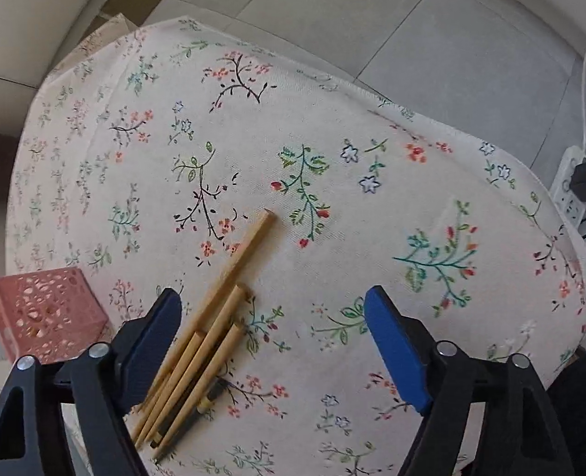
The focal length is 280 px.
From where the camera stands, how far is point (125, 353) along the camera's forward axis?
0.07m

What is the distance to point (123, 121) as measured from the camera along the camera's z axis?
0.646 ft

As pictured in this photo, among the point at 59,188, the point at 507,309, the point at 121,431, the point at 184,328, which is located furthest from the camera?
the point at 59,188

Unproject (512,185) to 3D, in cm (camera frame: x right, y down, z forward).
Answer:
(14.2, -3.0, 14.0)

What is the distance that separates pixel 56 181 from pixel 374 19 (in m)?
0.53

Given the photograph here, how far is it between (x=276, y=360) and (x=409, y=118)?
17.7cm

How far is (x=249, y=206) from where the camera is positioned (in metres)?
0.16

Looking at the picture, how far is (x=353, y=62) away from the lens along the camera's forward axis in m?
0.39

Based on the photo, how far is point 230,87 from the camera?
0.524 ft

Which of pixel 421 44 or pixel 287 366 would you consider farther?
pixel 421 44

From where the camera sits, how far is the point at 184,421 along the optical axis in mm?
191

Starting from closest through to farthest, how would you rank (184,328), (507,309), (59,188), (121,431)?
(121,431) → (507,309) → (184,328) → (59,188)

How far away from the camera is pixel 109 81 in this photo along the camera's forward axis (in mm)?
206

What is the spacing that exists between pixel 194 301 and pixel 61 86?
32.2 cm

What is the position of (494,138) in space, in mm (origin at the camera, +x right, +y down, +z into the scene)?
(304, -139, 326)

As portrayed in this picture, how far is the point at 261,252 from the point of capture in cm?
16.2

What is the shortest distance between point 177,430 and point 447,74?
0.56 m

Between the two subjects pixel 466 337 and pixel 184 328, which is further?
pixel 184 328

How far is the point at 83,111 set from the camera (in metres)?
0.22

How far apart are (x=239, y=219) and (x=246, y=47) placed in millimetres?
138

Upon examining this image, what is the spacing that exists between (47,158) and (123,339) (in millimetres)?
335

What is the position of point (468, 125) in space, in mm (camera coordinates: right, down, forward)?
(263, -159, 339)
